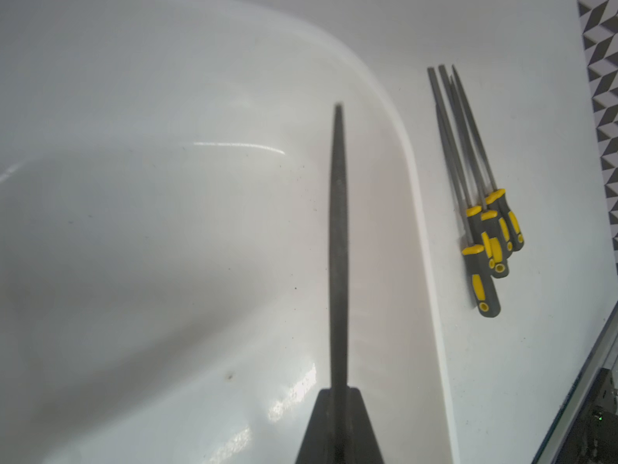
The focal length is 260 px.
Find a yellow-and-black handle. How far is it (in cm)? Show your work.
Location: (474, 253)
Endpoints: (471, 246), (490, 316)
Span in pixels = √((490 - 471)² + (316 - 246)²) = 73 px
True span ≈ 6.3 cm
Depth = focal length × true span / span in pixels = 260 × 6.3 / 73 = 22.4 cm
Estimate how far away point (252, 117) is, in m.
0.144
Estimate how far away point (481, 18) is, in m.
0.286
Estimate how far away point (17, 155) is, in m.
0.099
